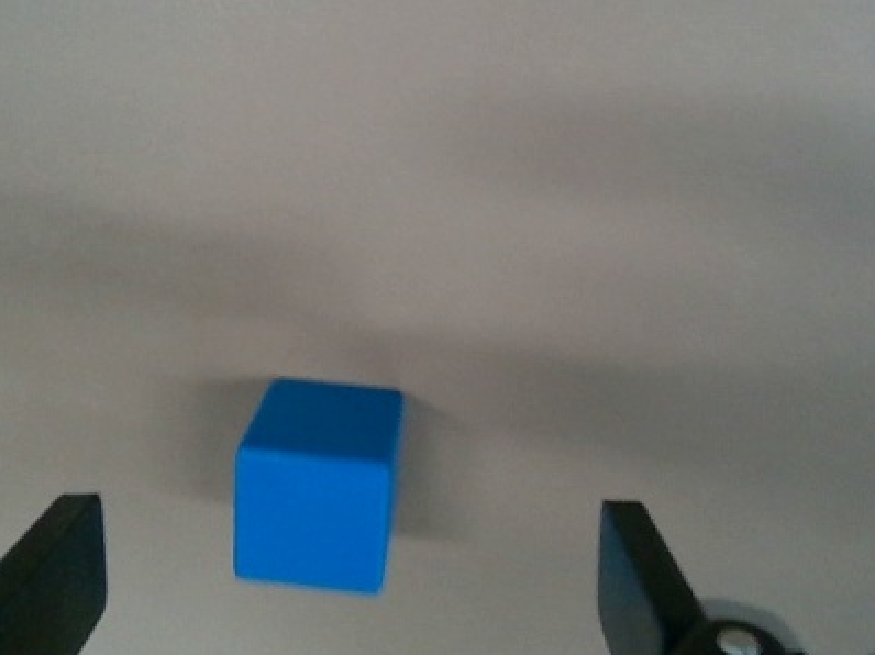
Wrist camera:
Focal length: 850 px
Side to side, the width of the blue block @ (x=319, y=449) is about 5 cm.
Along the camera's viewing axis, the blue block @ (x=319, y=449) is 26 cm out.
